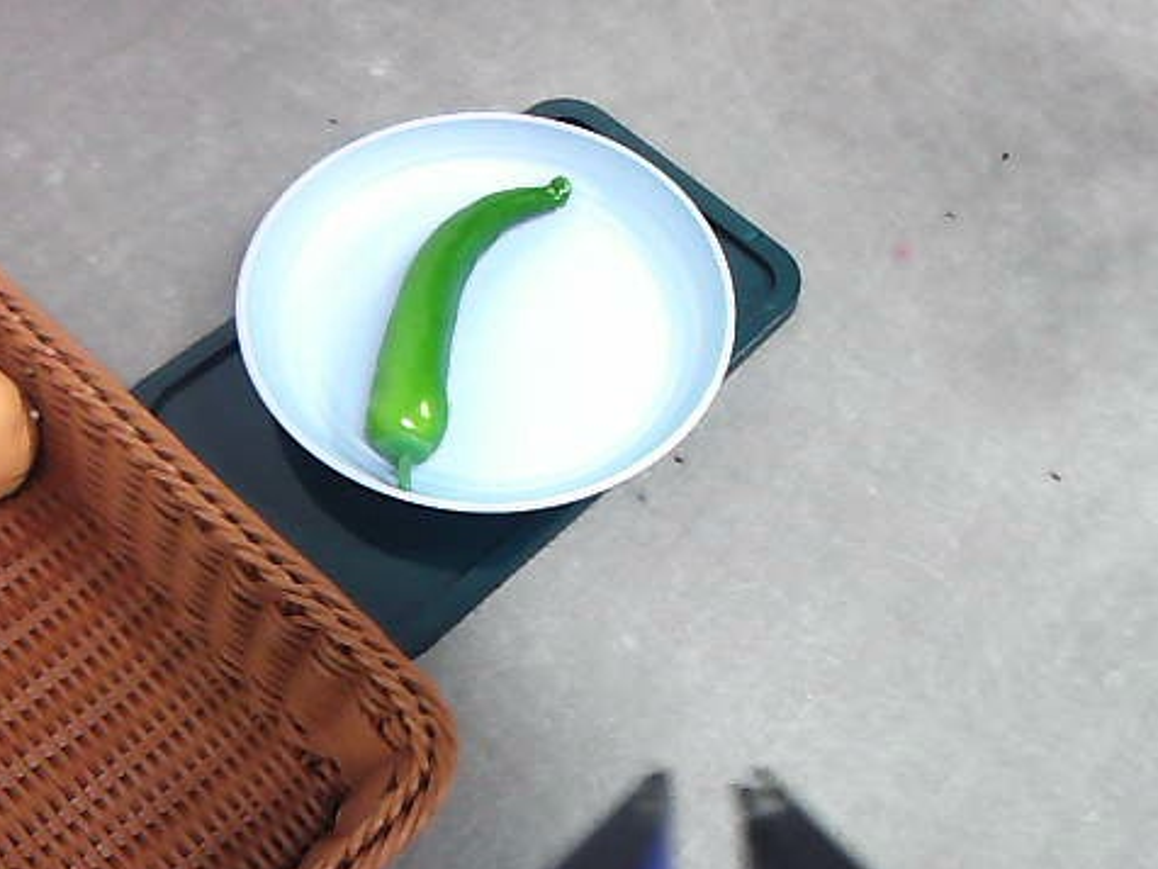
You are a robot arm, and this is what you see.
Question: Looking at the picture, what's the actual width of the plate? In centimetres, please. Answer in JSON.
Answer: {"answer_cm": 19.8}

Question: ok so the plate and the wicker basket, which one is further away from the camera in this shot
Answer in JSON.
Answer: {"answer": "plate"}

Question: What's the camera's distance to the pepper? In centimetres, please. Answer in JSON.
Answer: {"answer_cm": 42.2}

